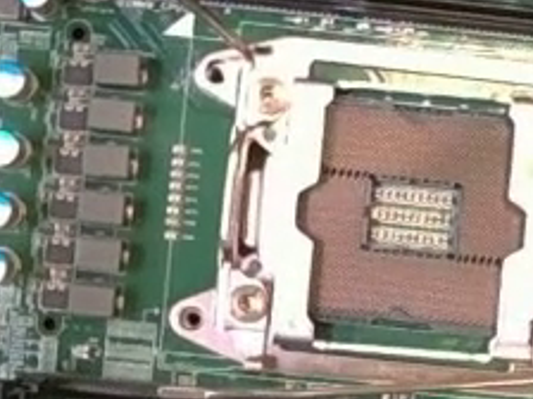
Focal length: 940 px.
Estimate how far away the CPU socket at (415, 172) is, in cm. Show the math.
Real size ≈ 7.8 cm
Edge pixels: (394, 388), (427, 50)
Size in the image = √((427 - 394)² + (388 - 50)²) = 340 px
Distance = focal length × real size / size in the image = 940 × 7.8 / 340 = 21.6 cm
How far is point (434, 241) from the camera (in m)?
0.214
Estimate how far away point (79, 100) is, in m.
0.214
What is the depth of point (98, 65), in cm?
20.8
